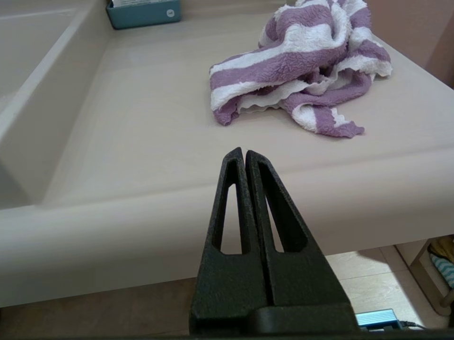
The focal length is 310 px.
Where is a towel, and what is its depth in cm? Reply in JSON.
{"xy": [299, 66], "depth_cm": 26.3}
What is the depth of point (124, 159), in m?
0.26
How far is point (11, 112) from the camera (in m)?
0.23
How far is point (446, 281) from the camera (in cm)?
91.9
